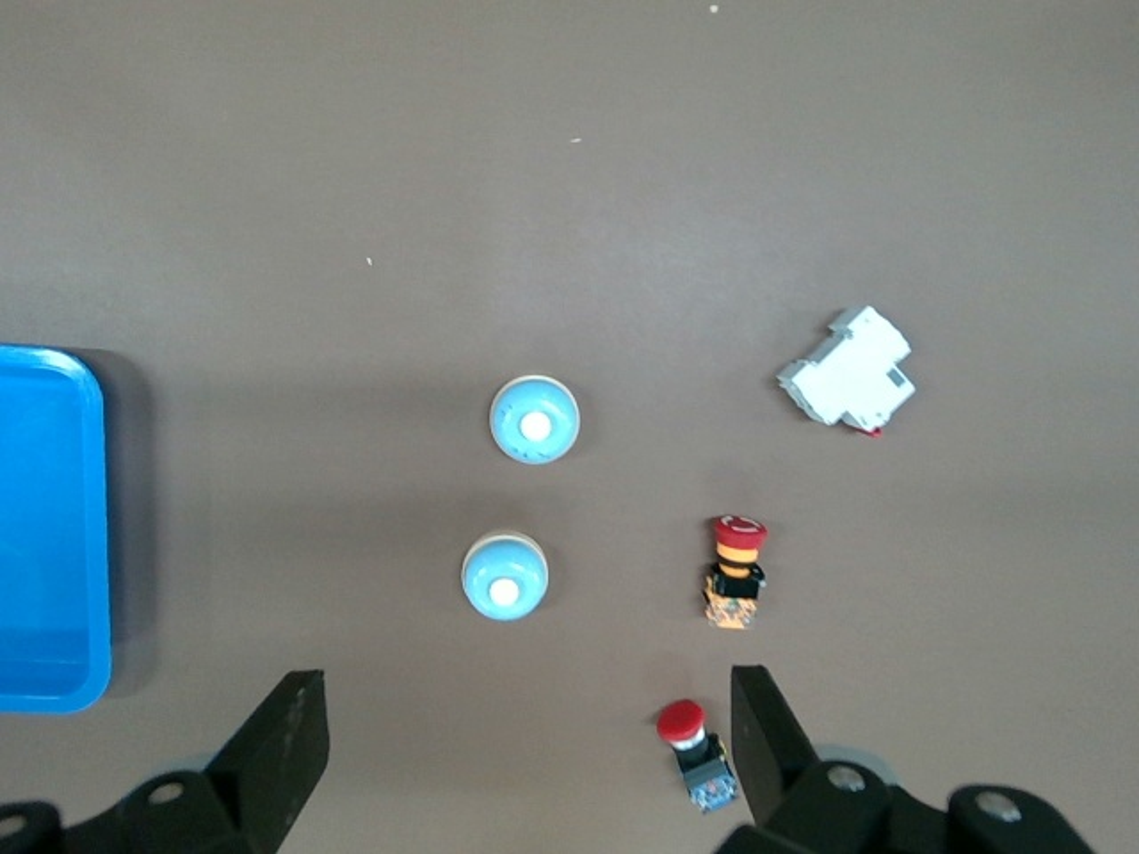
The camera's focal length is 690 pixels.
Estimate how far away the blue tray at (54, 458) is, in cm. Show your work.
Physical size ~ 25.9 cm
Edges: (55, 351), (55, 712)
Apparent size = 712 - 351 = 361 px
Depth = focal length * physical size / apparent size = 690 * 25.9 / 361 = 49.5 cm
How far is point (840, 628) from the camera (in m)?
0.53
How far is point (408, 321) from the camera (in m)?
0.49
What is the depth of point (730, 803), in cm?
55.3
